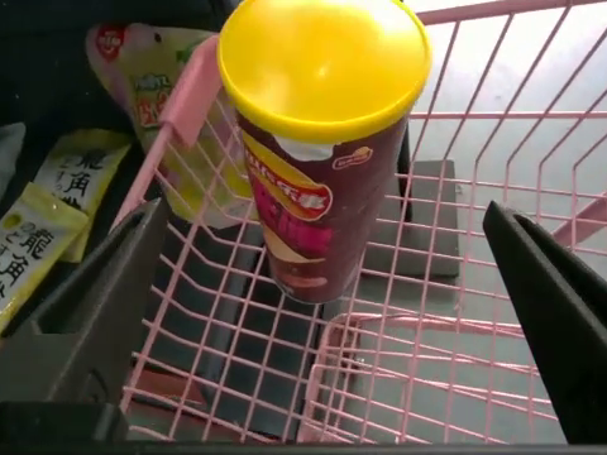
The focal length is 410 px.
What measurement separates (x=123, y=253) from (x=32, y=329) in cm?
2.5

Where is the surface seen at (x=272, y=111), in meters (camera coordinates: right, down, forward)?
(-0.010, -0.036, 0.130)

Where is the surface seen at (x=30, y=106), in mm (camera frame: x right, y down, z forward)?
(-379, -168, 569)

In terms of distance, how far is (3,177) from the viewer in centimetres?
59.3

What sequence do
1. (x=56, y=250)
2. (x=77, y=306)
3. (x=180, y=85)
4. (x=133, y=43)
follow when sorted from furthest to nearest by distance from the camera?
(x=56, y=250) > (x=133, y=43) > (x=180, y=85) > (x=77, y=306)

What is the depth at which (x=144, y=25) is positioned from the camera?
14.51 inches

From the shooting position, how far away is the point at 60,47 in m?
0.451

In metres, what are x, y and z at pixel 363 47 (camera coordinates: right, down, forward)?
(0.020, -0.059, 0.138)

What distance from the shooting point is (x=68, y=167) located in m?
0.550

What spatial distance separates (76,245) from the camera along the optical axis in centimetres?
50.0

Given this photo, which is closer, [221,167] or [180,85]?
[180,85]

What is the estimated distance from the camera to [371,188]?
0.571ft

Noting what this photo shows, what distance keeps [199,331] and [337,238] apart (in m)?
0.267

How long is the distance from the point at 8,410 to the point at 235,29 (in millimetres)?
126

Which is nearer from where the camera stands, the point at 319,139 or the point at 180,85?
the point at 319,139

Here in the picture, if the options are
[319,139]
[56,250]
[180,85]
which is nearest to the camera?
[319,139]

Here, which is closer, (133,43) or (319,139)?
(319,139)

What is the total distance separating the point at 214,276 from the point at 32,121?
0.400m

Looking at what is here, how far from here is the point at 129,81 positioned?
387 mm

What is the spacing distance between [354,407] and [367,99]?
2.418ft

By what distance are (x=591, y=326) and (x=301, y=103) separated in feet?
0.308

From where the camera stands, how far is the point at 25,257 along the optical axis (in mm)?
490

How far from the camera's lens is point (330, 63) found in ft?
0.444
